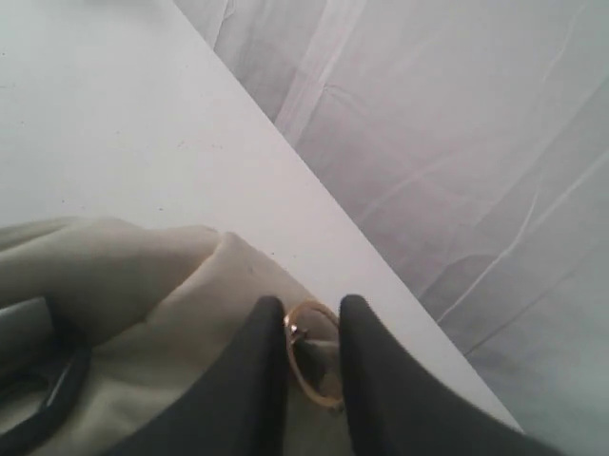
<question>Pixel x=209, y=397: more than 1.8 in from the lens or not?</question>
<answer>yes</answer>
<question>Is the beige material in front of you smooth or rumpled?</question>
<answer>Rumpled</answer>
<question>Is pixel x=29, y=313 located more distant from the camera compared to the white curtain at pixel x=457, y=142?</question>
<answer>no</answer>
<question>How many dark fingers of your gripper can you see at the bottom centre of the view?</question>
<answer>I can see two dark gripper fingers there.</answer>
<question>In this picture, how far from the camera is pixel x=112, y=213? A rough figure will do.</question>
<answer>~16 in</answer>
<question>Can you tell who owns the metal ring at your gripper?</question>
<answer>No, I can't tell from the photo who owns the metal ring.</answer>
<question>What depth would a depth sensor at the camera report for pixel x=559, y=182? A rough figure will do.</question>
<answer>~18 in</answer>
